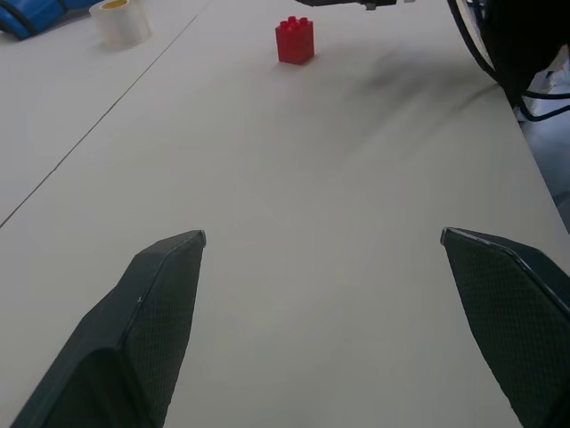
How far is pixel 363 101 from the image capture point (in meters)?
0.319

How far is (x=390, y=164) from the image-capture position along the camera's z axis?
255 millimetres

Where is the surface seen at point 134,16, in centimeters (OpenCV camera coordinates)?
(-20.8, -27.6, 48.1)

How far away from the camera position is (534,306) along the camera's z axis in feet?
0.214

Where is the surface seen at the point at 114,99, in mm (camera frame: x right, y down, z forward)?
(-184, -125, 376)

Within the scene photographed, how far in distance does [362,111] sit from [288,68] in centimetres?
12.2

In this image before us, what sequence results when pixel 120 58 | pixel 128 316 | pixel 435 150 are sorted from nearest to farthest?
pixel 128 316, pixel 435 150, pixel 120 58

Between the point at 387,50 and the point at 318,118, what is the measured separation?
14.5 cm

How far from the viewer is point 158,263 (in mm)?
71

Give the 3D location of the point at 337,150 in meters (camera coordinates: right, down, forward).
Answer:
(0.041, -0.051, 0.275)

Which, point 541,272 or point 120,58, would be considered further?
point 120,58

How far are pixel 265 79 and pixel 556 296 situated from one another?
35.3cm

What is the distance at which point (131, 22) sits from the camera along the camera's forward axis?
48.0 cm

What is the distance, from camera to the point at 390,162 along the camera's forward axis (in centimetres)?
25.7

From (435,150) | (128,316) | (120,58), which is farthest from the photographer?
(120,58)

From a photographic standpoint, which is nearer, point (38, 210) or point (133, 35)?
point (38, 210)

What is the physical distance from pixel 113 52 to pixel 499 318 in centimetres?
53.4

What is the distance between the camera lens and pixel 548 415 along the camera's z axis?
0.063 m

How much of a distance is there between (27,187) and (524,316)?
0.350 meters

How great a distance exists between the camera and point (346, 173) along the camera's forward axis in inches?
10.00

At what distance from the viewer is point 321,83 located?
35.1 centimetres

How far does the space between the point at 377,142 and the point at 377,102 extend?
0.060 m
